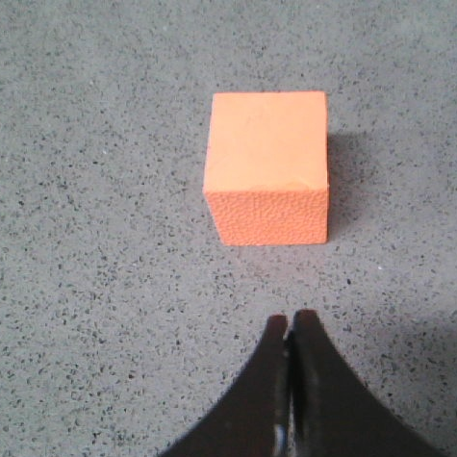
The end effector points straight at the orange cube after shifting 0.6 inches to the left and 0.1 inches up.
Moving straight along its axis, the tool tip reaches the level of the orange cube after 4.7 inches.
